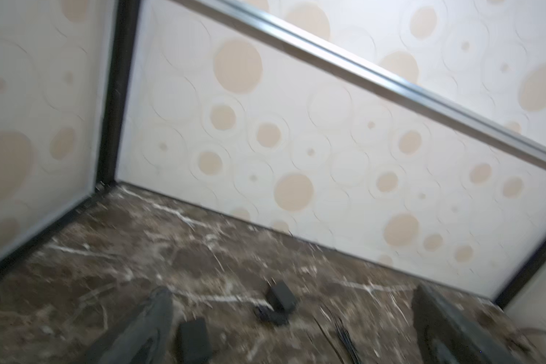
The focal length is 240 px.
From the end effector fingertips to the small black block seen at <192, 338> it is three hundred six millimetres.
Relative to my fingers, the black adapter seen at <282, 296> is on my left.
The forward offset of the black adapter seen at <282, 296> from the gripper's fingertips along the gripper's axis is two hundred twenty-three millimetres.
